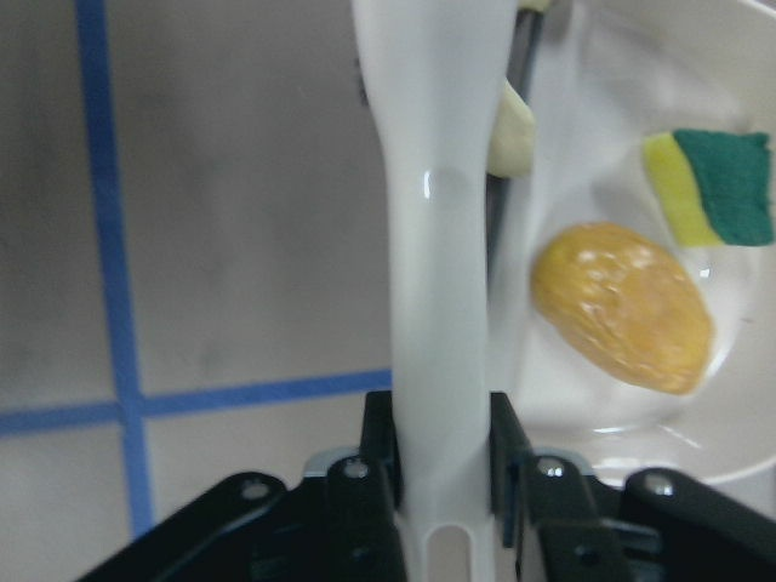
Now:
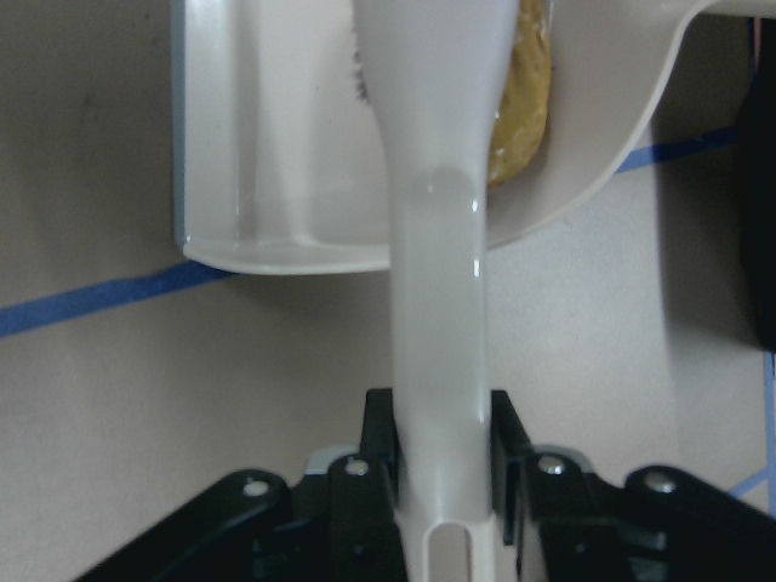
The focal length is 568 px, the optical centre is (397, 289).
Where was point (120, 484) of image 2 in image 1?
hidden
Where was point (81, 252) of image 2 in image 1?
hidden
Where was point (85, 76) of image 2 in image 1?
hidden
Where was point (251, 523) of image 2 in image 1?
on the gripper
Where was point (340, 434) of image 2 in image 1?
hidden
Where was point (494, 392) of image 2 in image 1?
on the gripper
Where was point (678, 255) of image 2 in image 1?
out of view
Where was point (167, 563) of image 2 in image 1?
on the gripper
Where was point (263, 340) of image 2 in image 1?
hidden
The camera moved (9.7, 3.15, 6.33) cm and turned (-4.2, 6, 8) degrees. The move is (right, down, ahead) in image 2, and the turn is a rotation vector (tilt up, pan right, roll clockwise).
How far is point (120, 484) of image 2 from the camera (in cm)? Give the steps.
Same point in image 1: hidden, so can't triangulate
Estimated depth ≈ 21.5 cm
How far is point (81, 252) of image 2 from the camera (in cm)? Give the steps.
Same point in image 1: hidden, so can't triangulate
Estimated depth ≈ 19.8 cm
